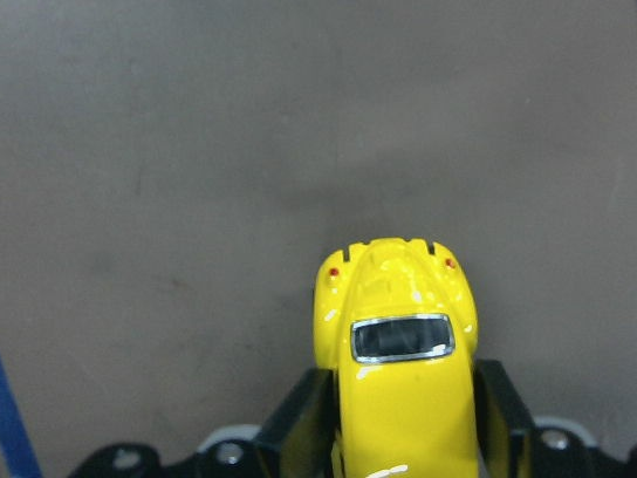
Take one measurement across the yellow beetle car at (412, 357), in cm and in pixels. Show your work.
Actual size ≈ 4.3 cm
Edges: (316, 357), (472, 357)
Apparent size = 472 - 316 = 156 px
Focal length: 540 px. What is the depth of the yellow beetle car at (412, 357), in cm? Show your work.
Distance = focal length · actual size / apparent size = 540 · 4.3 / 156 = 14.9 cm
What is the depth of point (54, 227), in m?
0.173
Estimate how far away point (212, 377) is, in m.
0.182
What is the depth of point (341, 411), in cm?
12.7
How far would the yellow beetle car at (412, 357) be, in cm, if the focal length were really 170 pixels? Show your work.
Distance = focal length · actual size / apparent size = 170 · 4.3 / 156 = 4.7 cm
